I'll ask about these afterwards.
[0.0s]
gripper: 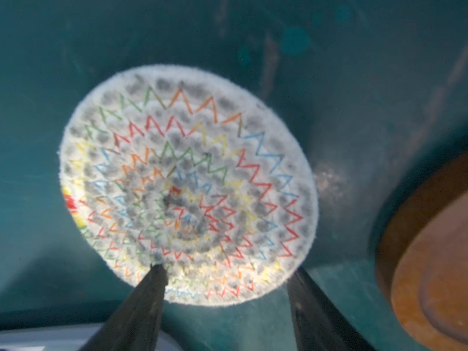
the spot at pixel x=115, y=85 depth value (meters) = 0.060
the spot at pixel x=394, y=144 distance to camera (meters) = 0.069
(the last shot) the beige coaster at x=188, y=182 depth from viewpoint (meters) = 0.074
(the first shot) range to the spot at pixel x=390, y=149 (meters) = 0.070
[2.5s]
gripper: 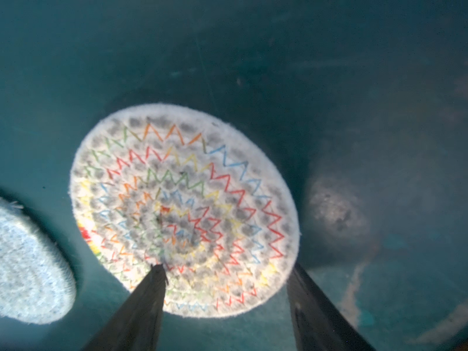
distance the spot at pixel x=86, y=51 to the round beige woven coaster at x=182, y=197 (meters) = 0.062
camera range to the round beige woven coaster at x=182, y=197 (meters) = 0.077
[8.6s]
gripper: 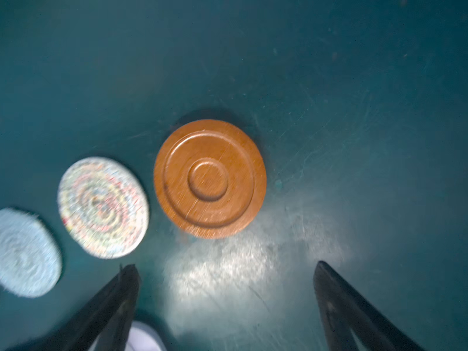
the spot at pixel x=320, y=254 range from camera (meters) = 0.206
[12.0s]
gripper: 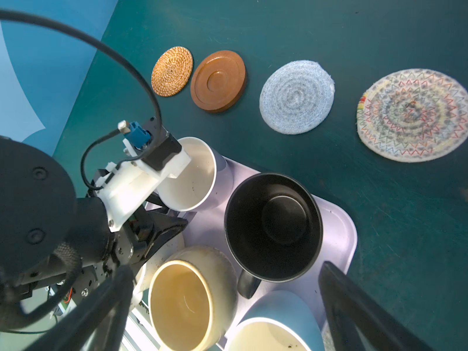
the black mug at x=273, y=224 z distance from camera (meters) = 0.275
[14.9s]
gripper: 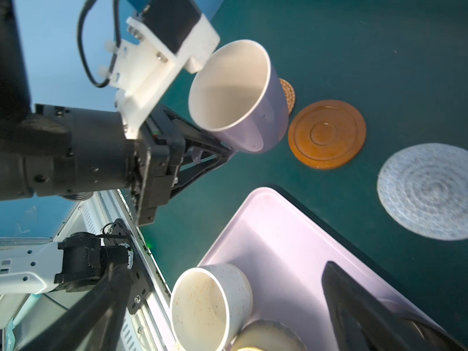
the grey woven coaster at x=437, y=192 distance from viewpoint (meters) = 0.253
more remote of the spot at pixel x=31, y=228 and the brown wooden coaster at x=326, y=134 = spot at pixel x=31, y=228
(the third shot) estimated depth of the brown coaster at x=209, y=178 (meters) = 0.192
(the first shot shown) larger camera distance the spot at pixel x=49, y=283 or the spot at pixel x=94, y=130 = spot at pixel x=49, y=283
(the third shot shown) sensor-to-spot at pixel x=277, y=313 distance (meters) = 0.225
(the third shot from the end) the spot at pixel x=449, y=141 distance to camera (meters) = 0.176
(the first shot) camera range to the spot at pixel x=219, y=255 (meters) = 0.088
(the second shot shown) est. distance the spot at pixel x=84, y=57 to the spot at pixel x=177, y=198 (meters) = 0.060
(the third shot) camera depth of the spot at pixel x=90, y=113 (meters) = 0.192
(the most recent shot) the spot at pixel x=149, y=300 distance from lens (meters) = 0.398
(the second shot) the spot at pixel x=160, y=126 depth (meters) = 0.066
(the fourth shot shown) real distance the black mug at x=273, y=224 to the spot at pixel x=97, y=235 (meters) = 0.203
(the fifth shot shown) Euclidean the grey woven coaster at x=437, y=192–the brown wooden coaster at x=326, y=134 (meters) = 0.141
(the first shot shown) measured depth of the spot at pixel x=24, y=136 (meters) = 0.075
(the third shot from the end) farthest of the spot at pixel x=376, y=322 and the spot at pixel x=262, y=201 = spot at pixel x=262, y=201
